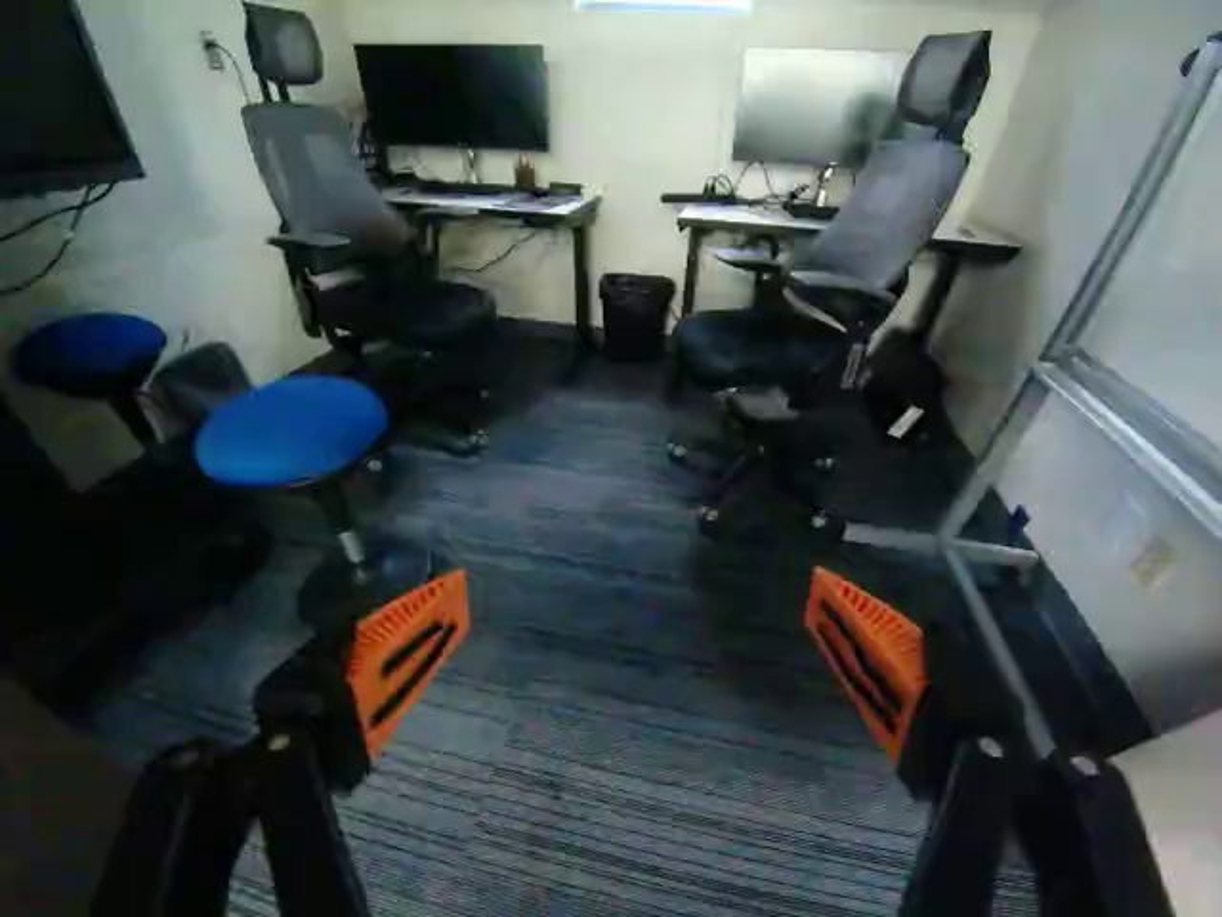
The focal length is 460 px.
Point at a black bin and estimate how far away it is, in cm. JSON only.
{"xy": [636, 314], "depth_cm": 231.7}
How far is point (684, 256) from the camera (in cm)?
232.2
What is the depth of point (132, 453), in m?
1.442
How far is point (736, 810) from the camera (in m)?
0.874
